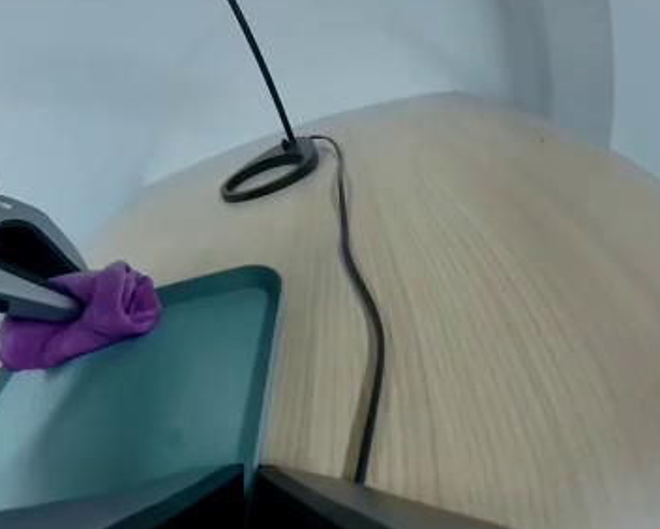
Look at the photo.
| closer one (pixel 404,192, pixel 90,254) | pixel 404,192 |
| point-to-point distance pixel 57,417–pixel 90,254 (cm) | 43.8 |
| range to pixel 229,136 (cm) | 78.3 |
